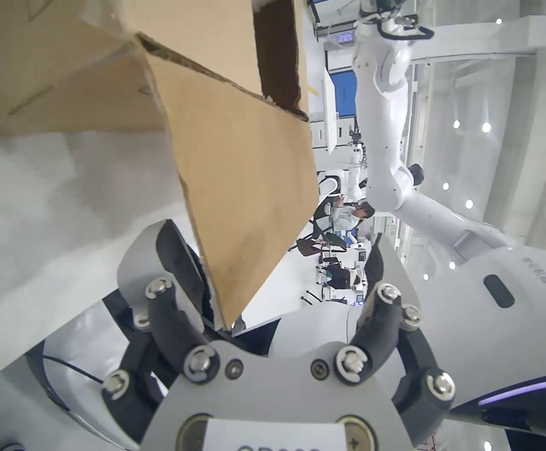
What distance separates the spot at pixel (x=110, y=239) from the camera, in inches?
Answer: 8 inches.
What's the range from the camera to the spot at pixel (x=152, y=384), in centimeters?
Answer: 7 centimeters.
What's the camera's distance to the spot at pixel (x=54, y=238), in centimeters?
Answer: 16 centimeters.
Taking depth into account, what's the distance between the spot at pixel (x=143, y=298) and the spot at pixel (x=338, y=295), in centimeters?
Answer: 540 centimeters.
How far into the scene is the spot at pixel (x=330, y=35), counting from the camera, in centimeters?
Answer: 398 centimeters.
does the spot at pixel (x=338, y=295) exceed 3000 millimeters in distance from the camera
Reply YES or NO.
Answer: YES.
